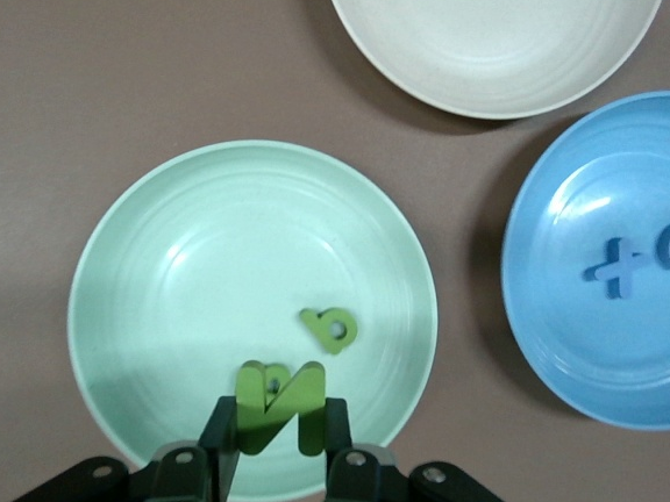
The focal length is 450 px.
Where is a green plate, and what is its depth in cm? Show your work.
Location: (242, 235)
Edge pixels: (69, 313), (431, 282)
Size in the image = √((431 - 69)² + (313 - 282)²) = 363 px
Physical size ≈ 19.4 cm
Distance from the camera = focal length × physical size / size in the image = 450 × 19.4 / 363 = 24.0 cm
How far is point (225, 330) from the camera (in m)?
0.264
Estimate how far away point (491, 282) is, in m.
0.278
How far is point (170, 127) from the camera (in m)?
0.259
